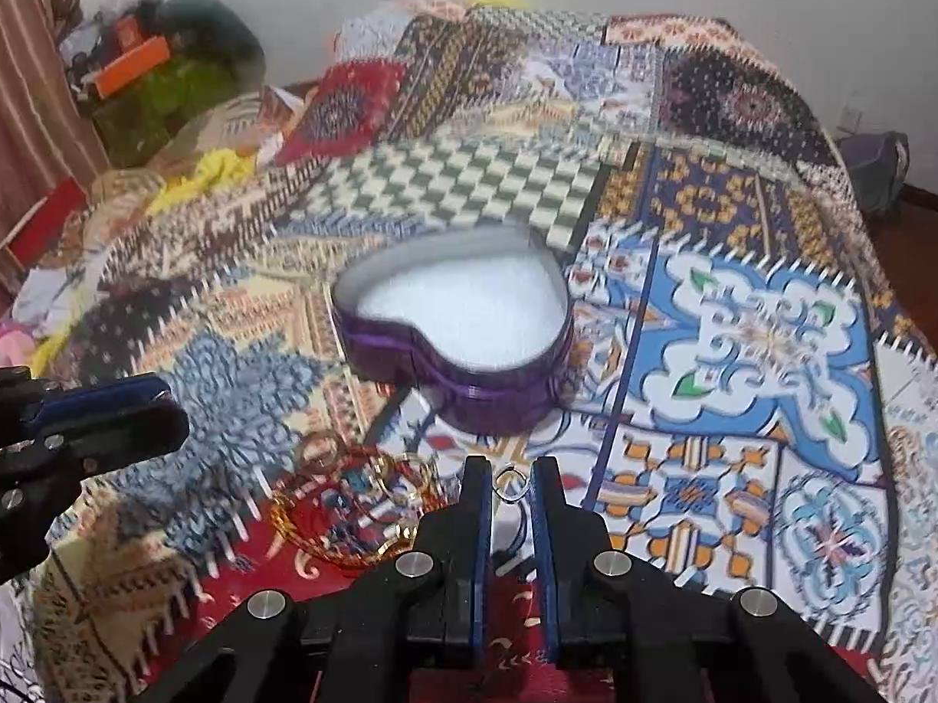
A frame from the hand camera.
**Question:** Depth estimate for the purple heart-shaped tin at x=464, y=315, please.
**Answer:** about 7.6 inches

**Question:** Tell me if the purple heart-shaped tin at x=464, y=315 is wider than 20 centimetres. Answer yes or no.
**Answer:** no

